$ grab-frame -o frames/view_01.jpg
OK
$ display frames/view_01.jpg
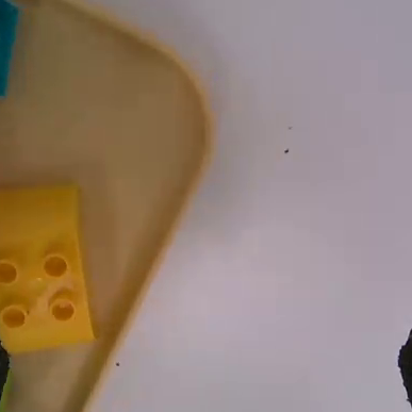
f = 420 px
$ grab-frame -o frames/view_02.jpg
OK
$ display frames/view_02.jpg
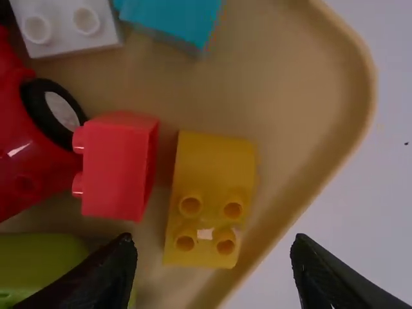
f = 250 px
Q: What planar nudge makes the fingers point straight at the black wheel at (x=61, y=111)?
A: 5.2 cm left, 4.9 cm up
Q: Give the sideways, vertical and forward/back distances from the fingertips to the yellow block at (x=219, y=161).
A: 0.2 cm right, 2.9 cm up, 1.6 cm forward
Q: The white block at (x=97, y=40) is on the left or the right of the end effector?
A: left
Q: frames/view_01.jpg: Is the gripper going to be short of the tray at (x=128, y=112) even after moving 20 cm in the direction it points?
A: no
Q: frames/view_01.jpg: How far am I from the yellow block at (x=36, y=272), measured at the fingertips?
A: 7.2 cm
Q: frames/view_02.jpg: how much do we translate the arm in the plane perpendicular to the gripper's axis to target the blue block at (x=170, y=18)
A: 1.3 cm left, 7.7 cm up
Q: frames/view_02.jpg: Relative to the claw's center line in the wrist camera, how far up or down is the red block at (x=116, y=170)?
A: 3.4 cm up
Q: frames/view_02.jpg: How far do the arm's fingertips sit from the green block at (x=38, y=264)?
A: 5.8 cm
